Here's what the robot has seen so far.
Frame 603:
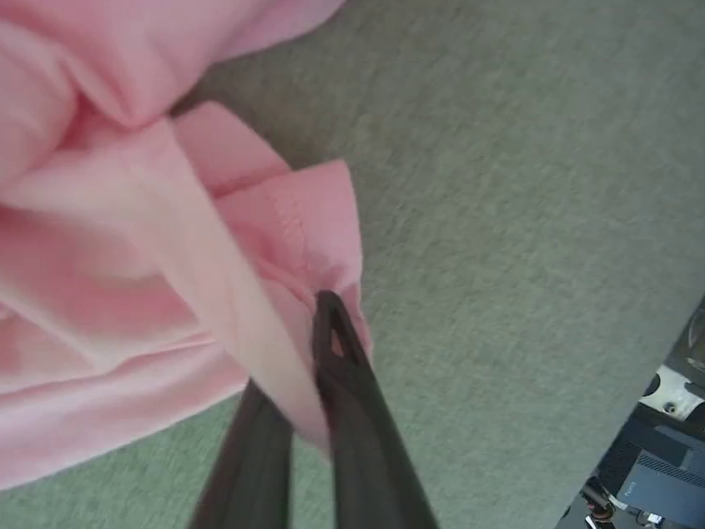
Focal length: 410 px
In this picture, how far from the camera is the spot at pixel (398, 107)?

10.7cm

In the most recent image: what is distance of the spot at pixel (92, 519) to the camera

12.5cm

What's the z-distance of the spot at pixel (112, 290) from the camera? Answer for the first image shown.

9.1cm

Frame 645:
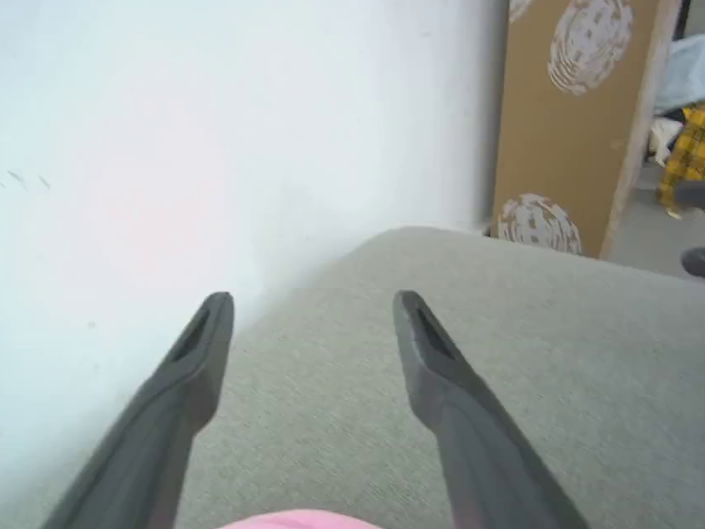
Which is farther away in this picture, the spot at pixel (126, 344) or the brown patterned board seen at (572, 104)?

the brown patterned board seen at (572, 104)

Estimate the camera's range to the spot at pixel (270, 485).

26.8cm

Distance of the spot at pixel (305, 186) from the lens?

59.8cm

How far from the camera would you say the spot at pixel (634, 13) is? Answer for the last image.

72.3cm

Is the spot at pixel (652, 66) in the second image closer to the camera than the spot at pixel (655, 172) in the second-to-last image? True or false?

false

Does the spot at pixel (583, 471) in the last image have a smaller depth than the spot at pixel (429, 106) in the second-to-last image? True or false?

false

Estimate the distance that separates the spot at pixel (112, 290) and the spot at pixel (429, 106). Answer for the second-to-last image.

9.1cm

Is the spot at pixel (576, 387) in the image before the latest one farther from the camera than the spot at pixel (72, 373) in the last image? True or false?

false

